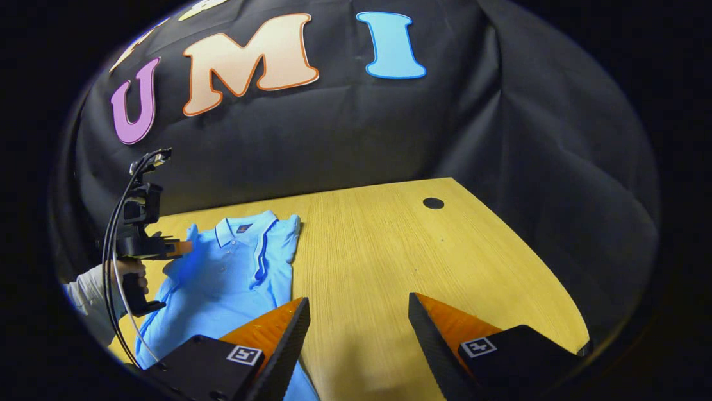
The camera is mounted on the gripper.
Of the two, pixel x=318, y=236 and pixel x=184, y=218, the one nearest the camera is pixel x=318, y=236.
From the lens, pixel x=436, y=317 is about 0.100 m away.
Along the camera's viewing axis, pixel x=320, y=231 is 0.434 m out.
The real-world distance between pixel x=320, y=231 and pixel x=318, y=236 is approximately 0.016 m.
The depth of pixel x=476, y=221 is 0.416 m.
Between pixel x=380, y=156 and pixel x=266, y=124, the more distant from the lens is pixel x=380, y=156.
